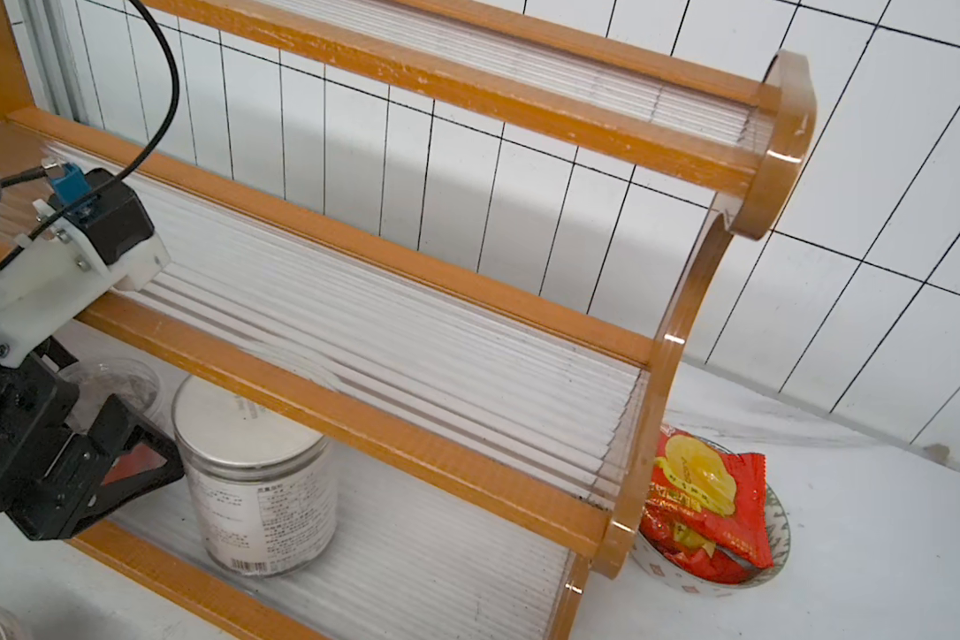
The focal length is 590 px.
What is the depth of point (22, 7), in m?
0.70
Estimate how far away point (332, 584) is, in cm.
38.2
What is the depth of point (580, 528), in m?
0.25
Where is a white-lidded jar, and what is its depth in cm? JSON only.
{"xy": [258, 463], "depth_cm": 29.9}
